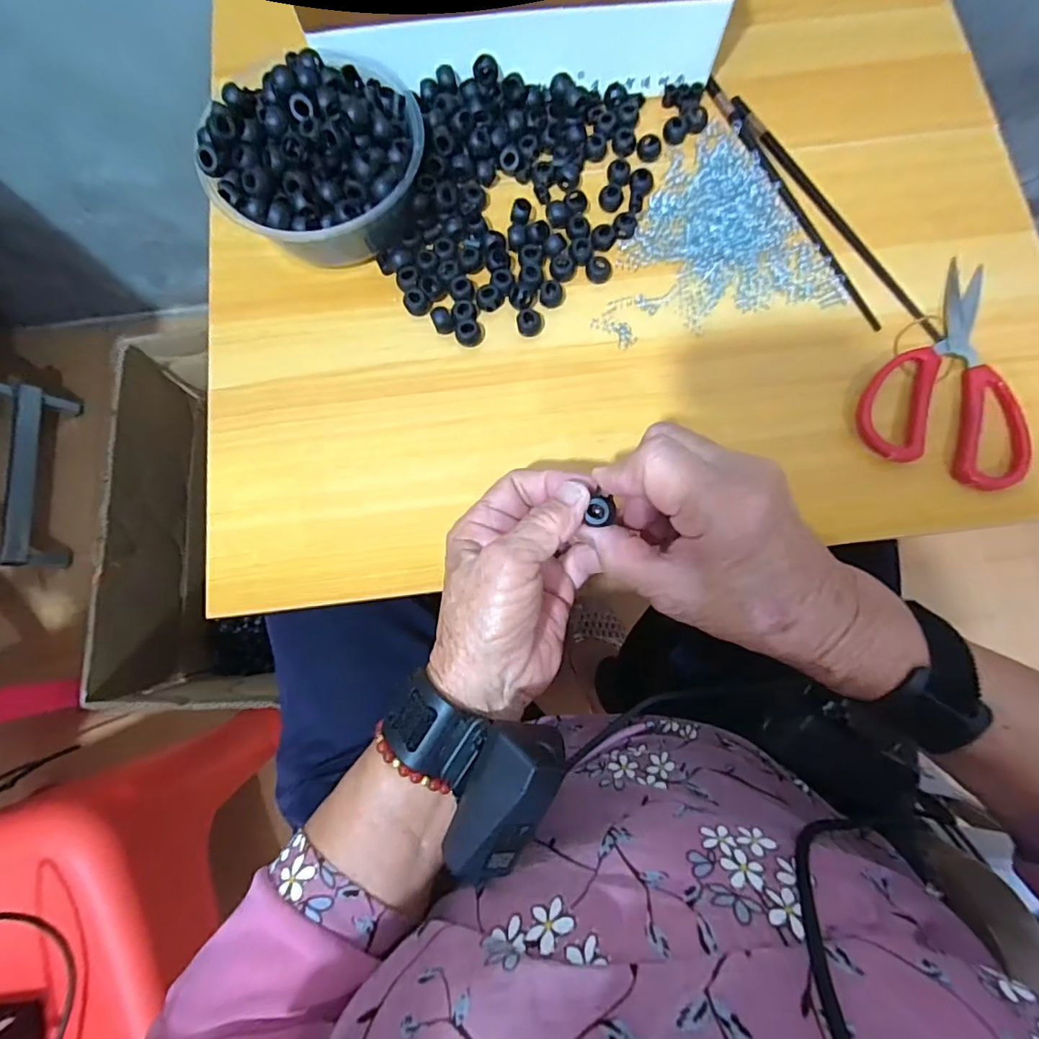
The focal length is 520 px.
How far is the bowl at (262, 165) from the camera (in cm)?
35.0
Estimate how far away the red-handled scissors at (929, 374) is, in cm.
34.5
